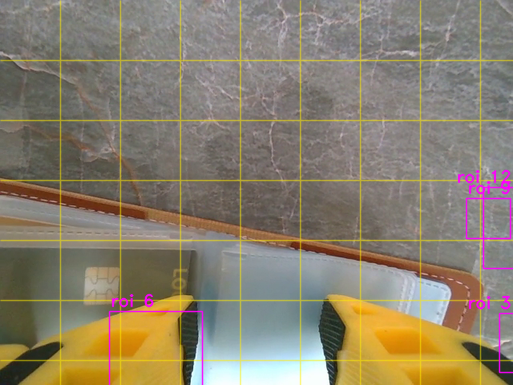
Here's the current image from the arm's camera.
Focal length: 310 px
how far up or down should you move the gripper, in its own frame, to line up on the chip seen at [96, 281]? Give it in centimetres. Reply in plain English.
The vertical component of the chip seen at [96, 281]'s offset from the gripper axis, in the wrist image, is 1.1 centimetres up.

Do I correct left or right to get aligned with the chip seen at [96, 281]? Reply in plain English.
With the gripper as reference, the chip seen at [96, 281] sits to the left.

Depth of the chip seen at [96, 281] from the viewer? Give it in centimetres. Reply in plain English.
The distance from the camera to the chip seen at [96, 281] is 8.8 centimetres.

